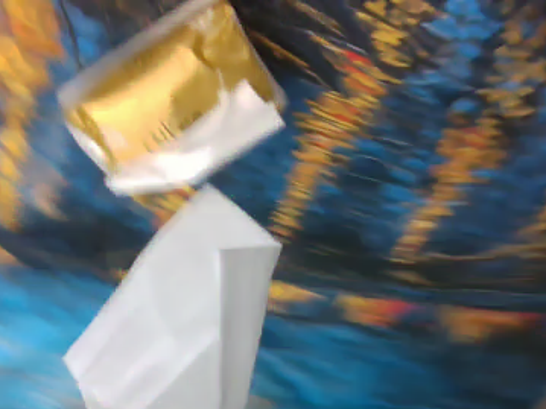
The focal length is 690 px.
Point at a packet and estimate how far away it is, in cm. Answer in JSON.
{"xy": [175, 104], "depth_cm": 45.7}
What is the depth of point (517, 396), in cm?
90.5
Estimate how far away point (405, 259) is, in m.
0.692
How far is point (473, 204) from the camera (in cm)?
66.7
